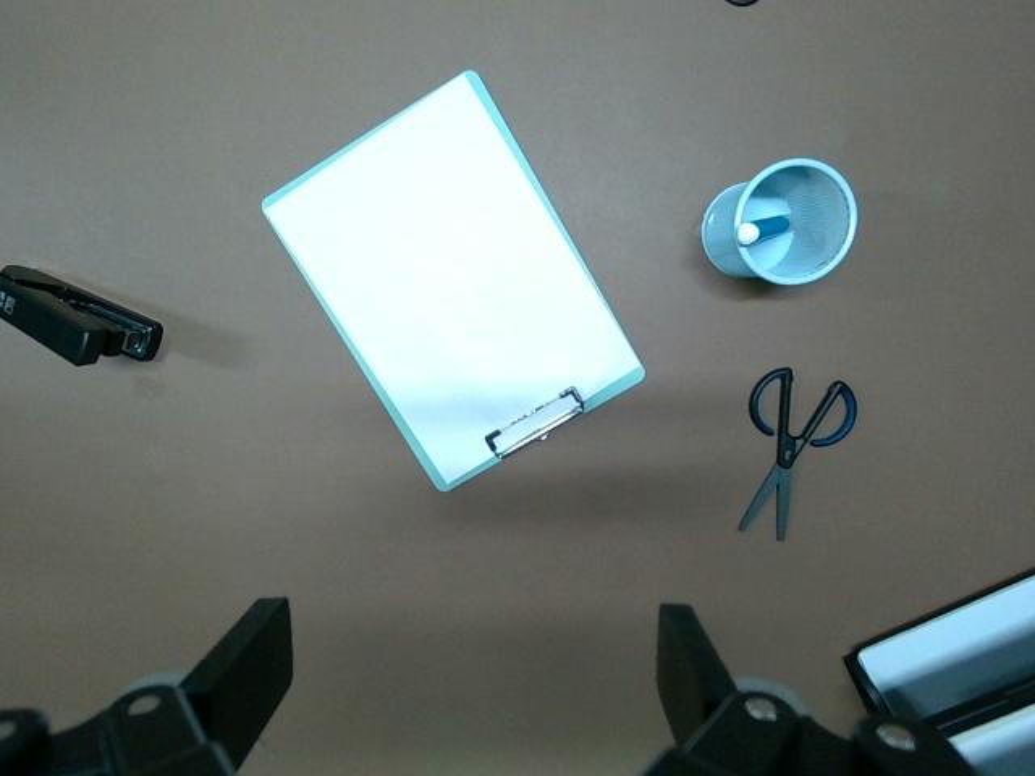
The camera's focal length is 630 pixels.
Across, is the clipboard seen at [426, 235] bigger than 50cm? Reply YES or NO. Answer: NO
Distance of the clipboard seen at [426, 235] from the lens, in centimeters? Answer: Approx. 55.4cm
